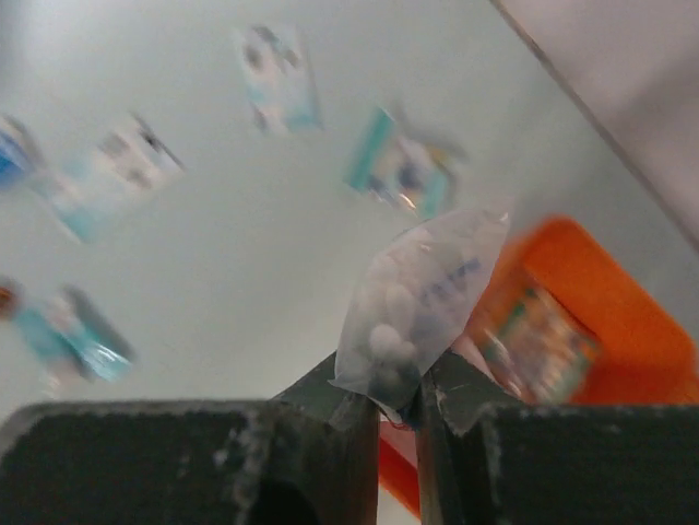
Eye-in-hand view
In the actual world, the point at (122, 193) is how far from the point at (298, 459)? Round it.
43 centimetres
In the actual world, the point at (582, 350) is how far from the point at (624, 112)? Round it.
24 centimetres
In the actual world, the point at (267, 456) is how far from the point at (451, 138)? Round it.
45 centimetres
What's the distance to the point at (298, 459) from the camera position? Round it.
4 centimetres
Which is at a greater distance from the camera, the point at (451, 138) or the point at (82, 370)?
the point at (451, 138)
Tell me the distance from the viewpoint to the point at (267, 456). Round it.
3 centimetres
Find the distance between the point at (624, 112) and the camera. Round it.
44 centimetres
depth from camera for the point at (582, 350)
Round it.
39 centimetres
